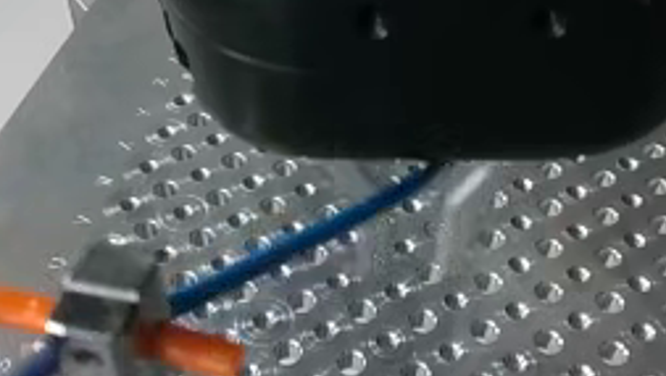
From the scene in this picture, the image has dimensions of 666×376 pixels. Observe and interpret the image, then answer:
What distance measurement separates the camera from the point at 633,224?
0.287 metres

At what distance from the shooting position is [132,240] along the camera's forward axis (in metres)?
0.279

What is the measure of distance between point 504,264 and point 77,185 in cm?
15.6

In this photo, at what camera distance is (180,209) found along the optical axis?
0.950 ft

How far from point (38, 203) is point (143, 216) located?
0.039 meters

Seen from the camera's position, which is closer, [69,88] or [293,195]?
[293,195]

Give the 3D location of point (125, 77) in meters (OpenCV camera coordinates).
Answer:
(-0.088, -0.047, 0.341)

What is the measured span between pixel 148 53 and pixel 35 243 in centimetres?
11.1

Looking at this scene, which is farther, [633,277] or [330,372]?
[633,277]

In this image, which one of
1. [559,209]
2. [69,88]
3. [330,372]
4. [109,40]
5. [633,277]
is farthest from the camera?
[109,40]

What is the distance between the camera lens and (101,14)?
372 millimetres

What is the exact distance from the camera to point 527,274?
10.64 inches

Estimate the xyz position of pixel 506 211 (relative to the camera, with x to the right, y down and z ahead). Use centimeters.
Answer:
(6.4, 0.9, 29.1)

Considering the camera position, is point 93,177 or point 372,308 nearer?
point 372,308

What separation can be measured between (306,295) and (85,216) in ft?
0.280

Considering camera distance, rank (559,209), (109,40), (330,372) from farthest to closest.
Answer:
(109,40) → (559,209) → (330,372)

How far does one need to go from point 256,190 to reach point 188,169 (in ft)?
0.094

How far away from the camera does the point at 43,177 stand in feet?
0.980

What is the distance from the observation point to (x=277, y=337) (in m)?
0.251

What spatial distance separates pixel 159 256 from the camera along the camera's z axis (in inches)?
10.87

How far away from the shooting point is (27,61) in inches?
14.32

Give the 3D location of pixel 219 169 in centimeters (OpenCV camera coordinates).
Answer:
(-4.3, -0.7, 30.4)

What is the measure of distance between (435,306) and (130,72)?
0.558 ft
